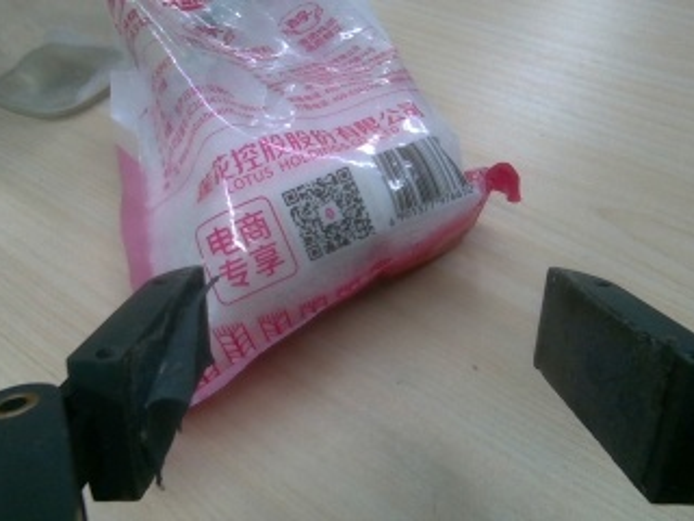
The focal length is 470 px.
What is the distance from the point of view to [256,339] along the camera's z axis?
13.4 centimetres

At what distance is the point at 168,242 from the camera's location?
0.135 meters

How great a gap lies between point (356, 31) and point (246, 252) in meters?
0.103

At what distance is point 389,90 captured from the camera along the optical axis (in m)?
0.158

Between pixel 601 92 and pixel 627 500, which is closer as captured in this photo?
pixel 627 500

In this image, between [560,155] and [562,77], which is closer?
[560,155]

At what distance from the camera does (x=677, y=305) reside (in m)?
0.171

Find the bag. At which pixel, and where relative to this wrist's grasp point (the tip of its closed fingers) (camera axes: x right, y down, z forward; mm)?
(293, 163), offset (-20, -34, 23)

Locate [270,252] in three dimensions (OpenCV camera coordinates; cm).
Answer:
(-2.2, -0.2, 13.1)

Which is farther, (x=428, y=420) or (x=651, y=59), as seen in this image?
(x=651, y=59)

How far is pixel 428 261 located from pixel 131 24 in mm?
144

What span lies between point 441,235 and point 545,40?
7.68 inches

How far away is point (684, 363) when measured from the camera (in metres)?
0.066

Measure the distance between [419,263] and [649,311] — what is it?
9.8 cm

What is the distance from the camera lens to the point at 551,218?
195 millimetres

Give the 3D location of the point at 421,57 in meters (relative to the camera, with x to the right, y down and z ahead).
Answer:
(0.042, -0.115, 0.268)

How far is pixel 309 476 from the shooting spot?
0.133 m

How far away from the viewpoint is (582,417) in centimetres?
8.7
